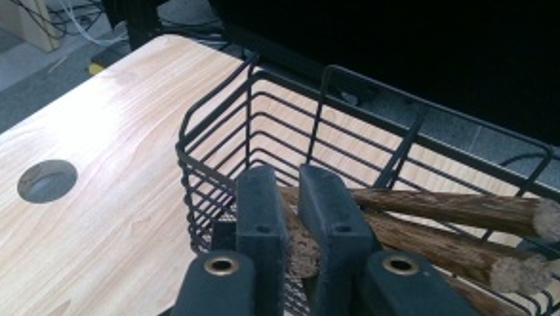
1. How much further from the camera does the spot at pixel <122, 94> appear to be than the spot at pixel <178, 198>?
8.9 cm.
2. Say how much deeper the spot at pixel <477, 174> sits than the spot at pixel <421, 307>.
32.8 cm.
3. The spot at pixel <84, 187> or the spot at pixel <340, 12>, which one's closer?
The spot at pixel <84, 187>.
4. Quick one: depth of the spot at pixel <71, 96>?
41.7 cm.
